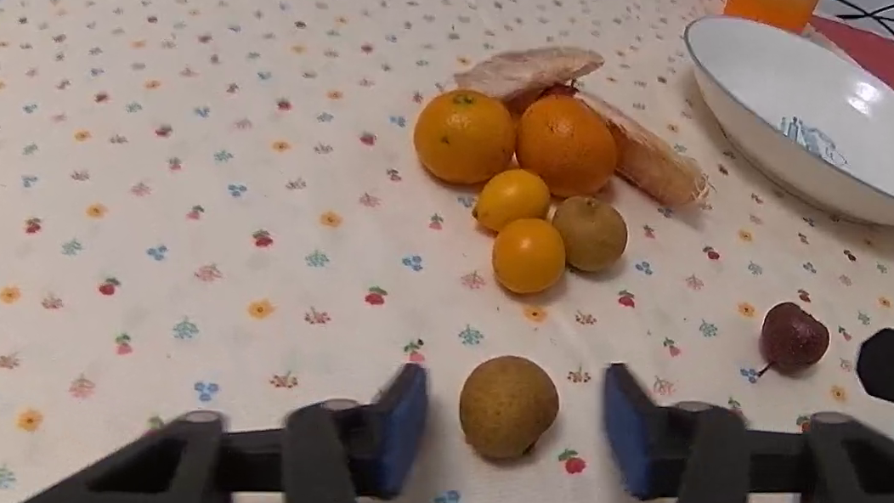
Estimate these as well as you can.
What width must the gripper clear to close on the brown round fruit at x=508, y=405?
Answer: About 2.5 centimetres
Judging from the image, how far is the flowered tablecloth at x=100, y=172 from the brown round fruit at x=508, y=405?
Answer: About 17.7 centimetres
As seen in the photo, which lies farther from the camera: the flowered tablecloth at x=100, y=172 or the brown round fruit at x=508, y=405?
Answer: The flowered tablecloth
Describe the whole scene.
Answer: A table is covered with a cream cloth printed with small colorful flowers and fruits. Several orange, yellow and brown round fruits are grouped near some pale, papery-looking pieces, with a dark red item off to the right and a white dish in the upper right. In the foreground, two dark gripper fingers are on either side of a single brown round fruit.
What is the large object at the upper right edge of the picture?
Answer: It is a white dish with a dark rim and a small blue design inside.
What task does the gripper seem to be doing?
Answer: Picking up a piece of fruit
